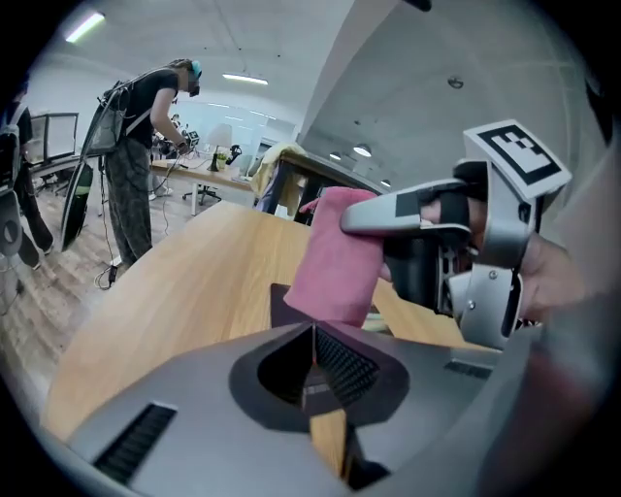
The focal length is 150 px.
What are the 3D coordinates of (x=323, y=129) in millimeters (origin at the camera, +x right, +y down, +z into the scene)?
(492, -4370, 4463)

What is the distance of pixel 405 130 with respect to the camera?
282.0cm

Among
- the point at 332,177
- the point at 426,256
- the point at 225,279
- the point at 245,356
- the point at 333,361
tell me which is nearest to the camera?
the point at 245,356

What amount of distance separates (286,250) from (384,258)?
0.274m

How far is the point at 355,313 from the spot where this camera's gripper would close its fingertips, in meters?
0.037

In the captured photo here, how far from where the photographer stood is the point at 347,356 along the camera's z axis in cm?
6.8

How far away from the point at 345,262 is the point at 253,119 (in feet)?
18.332

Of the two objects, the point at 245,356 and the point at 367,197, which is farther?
the point at 367,197

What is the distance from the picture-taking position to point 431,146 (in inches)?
108.67

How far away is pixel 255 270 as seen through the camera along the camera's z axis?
0.870 feet

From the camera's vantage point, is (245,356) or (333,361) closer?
(245,356)

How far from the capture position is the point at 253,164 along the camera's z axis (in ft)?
3.478

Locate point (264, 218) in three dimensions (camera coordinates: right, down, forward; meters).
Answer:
(-0.162, -0.106, 0.499)

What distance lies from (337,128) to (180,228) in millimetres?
5734

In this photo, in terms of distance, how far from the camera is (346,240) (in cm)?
13.8

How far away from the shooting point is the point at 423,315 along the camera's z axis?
0.331m

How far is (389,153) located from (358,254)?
5959 millimetres

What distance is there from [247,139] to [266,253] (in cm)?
525.4

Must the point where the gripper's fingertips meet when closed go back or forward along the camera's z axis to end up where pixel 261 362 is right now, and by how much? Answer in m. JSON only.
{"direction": "back", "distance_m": 0.054}

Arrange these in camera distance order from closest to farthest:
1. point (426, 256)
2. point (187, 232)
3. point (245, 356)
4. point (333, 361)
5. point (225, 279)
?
1. point (245, 356)
2. point (333, 361)
3. point (426, 256)
4. point (225, 279)
5. point (187, 232)

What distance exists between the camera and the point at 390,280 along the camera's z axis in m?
0.127

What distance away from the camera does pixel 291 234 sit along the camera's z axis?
1.548 ft

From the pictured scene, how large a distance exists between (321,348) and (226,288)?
17.6cm

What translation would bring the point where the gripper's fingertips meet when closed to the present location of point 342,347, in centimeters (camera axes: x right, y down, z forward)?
(1.0, 0.4, -3.7)

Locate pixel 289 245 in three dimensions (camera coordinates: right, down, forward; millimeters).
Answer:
(-57, -10, 402)

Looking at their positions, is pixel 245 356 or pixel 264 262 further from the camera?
pixel 264 262

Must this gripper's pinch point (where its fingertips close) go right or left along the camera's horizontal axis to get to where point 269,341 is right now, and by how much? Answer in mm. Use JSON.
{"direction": "left", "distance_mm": 32}
